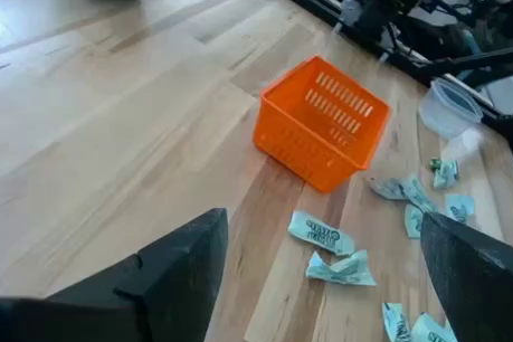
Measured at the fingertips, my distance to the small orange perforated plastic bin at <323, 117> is 345mm.
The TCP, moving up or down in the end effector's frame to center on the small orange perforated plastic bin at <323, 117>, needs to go 39mm down.
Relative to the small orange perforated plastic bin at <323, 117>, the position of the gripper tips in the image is lower.
